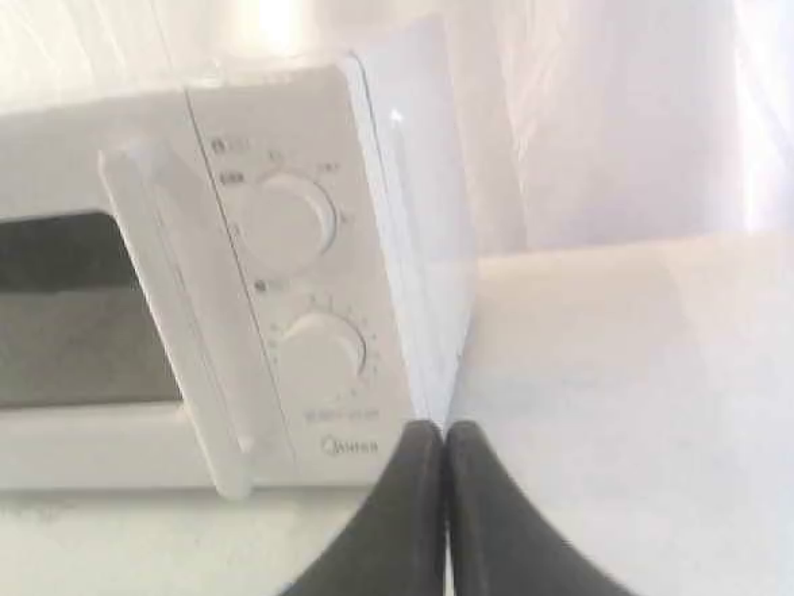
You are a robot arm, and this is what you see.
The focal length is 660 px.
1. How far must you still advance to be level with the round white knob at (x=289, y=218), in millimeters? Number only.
224
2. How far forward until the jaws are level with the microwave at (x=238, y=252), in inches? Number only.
9.2
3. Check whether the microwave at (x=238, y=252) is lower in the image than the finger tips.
no
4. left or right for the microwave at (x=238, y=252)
left
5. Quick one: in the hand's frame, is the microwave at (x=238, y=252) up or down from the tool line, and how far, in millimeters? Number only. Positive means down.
27
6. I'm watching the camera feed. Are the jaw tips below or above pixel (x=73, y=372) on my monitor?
below
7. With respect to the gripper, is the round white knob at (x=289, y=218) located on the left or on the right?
left
